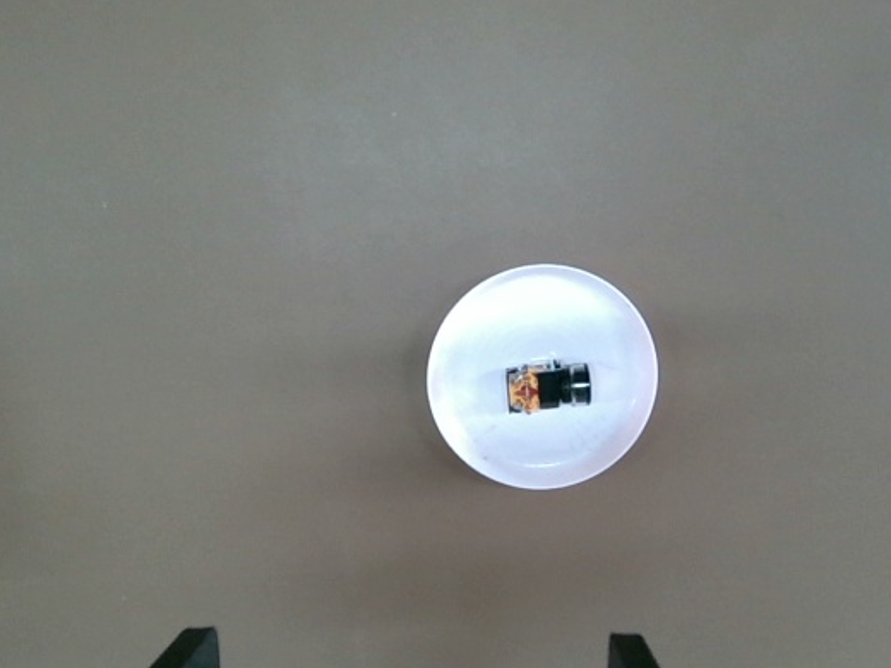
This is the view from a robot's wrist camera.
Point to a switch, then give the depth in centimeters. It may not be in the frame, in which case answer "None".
(x=547, y=389), 52.4 cm

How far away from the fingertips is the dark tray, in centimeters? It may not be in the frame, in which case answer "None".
None

